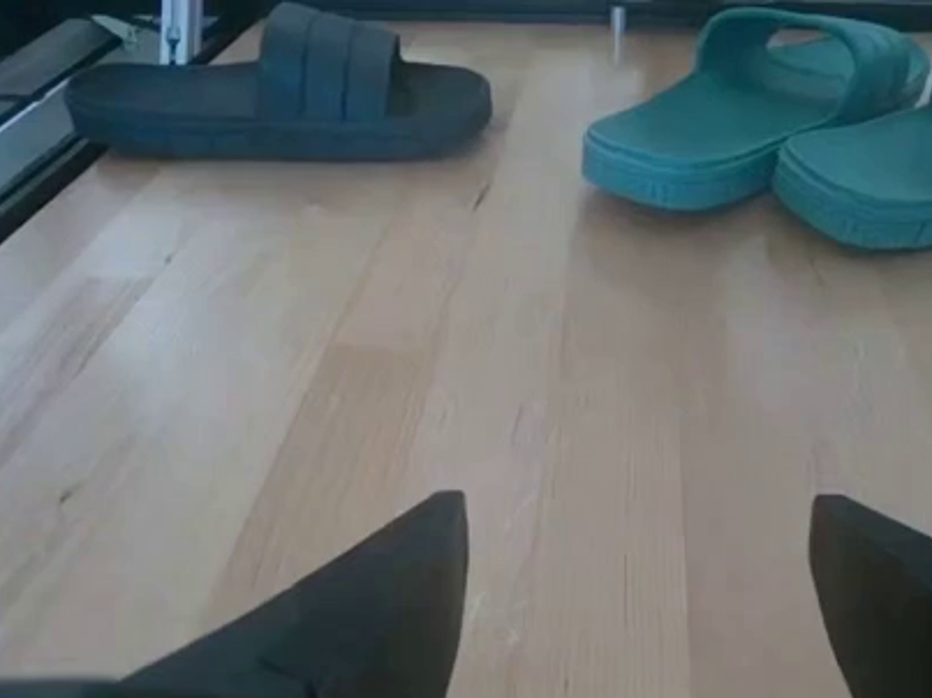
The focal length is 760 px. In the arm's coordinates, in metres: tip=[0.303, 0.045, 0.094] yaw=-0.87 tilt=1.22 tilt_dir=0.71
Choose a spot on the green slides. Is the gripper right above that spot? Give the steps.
Green slides: at (903, 128)
Where the gripper would land: below the picture
Error right in the picture ~ 0.154 m
Error up in the picture ~ 0.319 m
Picture right, in the arm's axes = (cos(yaw), sin(yaw)) = (cos(-0.87), sin(-0.87)) = (0.645, -0.764)
Picture up, in the arm's axes = (-sin(yaw), cos(yaw)) = (0.764, 0.645)
Move = error right * picture right + error up * picture up = 0.154 * (0.645, -0.764) + 0.319 * (0.764, 0.645) = (0.343, 0.088) m
Target = tip + move = (0.303, 0.045) + (0.343, 0.088) = (0.646, 0.133) m
Distance to move = sqrt(0.343**2 + 0.088**2) = 0.354 m
Lined up (within 0.02 m)? 0.354 >= 0.02, so no
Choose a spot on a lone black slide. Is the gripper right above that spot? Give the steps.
Lone black slide: at (278, 98)
Where the gripper would land: below the picture
Error right in the picture ~ -0.178 m
Error up in the picture ~ 0.355 m
Picture right, in the arm's axes = (cos(yaw), sin(yaw)) = (cos(-0.87), sin(-0.87)) = (0.645, -0.764)
Picture up, in the arm's axes = (-sin(yaw), cos(yaw)) = (0.764, 0.645)
Move = error right * picture right + error up * picture up = -0.178 * (0.645, -0.764) + 0.355 * (0.764, 0.645) = (0.156, 0.365) m
Target = tip + move = (0.303, 0.045) + (0.156, 0.365) = (0.459, 0.410) m
Distance to move = sqrt(0.156**2 + 0.365**2) = 0.397 m
Lined up (within 0.02 m)? 0.397 >= 0.02, so no
